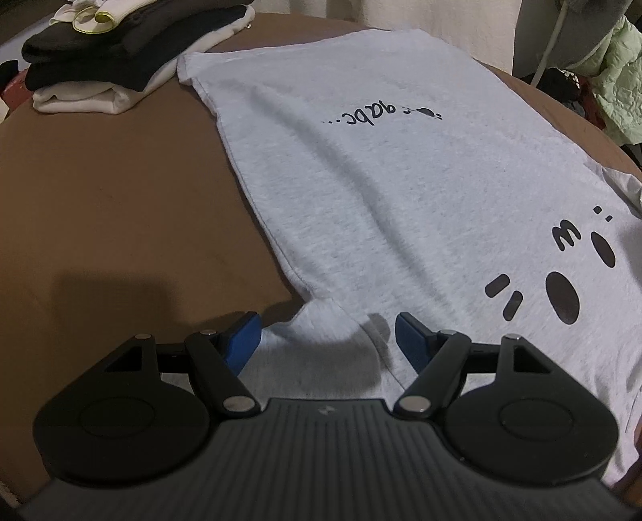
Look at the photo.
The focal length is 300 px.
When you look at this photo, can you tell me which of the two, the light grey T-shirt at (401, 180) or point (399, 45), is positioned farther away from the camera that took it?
point (399, 45)
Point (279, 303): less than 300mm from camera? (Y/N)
Y
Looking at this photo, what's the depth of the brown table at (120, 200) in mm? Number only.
202
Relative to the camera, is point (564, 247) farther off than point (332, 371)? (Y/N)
Y
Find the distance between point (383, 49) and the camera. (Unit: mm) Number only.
393
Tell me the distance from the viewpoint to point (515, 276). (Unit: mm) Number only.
198
